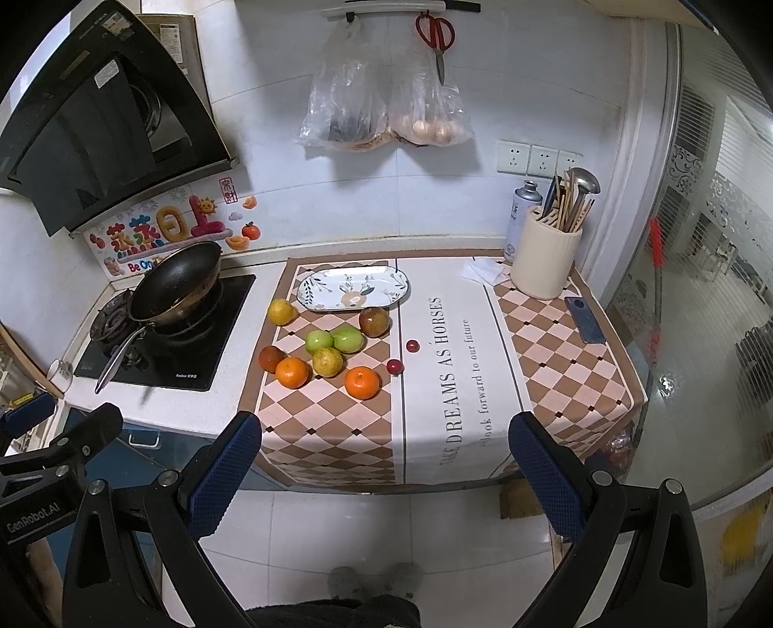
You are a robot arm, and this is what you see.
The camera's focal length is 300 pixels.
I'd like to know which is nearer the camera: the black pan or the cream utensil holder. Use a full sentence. Comparing how far the black pan and the cream utensil holder are from the camera, the nearer is the cream utensil holder.
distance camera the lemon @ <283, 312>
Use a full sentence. In camera coordinates, the lemon @ <283, 312> has a depth of 67.6 centimeters.
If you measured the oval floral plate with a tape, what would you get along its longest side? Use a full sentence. The longest visible dimension of the oval floral plate is 28.3 centimeters.
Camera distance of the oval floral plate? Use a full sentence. Looking through the camera, the oval floral plate is about 76.5 centimeters away.
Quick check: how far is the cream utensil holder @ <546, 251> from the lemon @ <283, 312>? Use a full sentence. The vector from the cream utensil holder @ <546, 251> to the lemon @ <283, 312> has a length of 63.8 centimeters.
